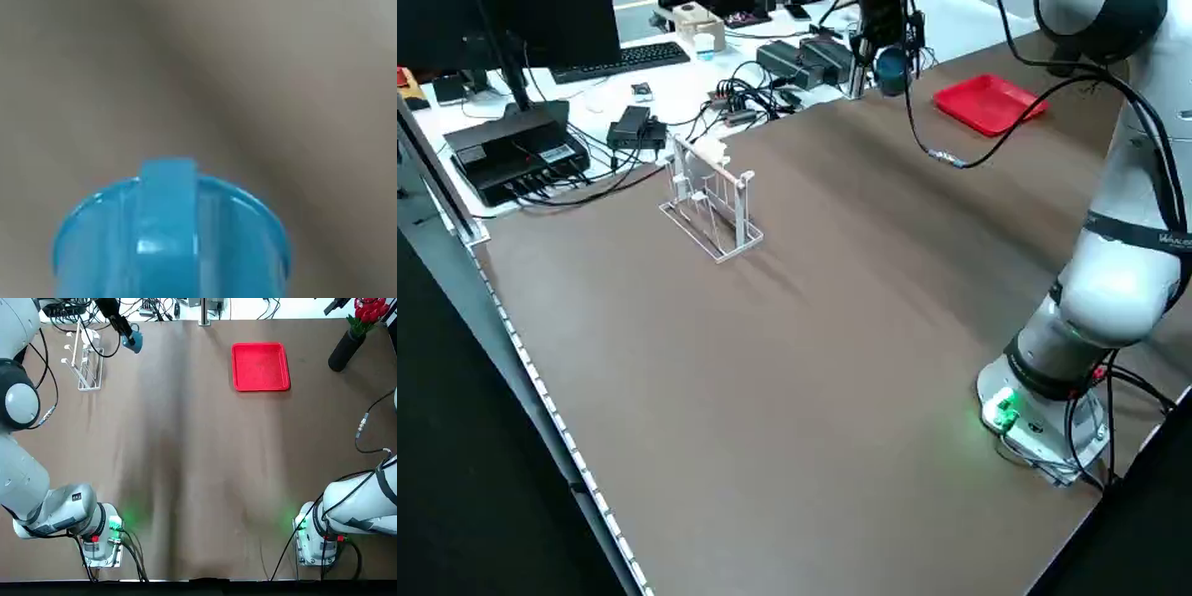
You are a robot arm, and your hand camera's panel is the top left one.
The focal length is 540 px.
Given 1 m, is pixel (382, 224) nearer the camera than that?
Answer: yep
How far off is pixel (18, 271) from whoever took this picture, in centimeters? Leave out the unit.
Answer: 43.2
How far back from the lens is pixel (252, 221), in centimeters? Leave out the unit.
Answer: 14.4
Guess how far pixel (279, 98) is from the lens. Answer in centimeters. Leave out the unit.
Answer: 53.0
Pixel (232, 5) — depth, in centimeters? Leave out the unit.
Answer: 51.6
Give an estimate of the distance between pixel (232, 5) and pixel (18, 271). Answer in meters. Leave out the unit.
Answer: 0.306
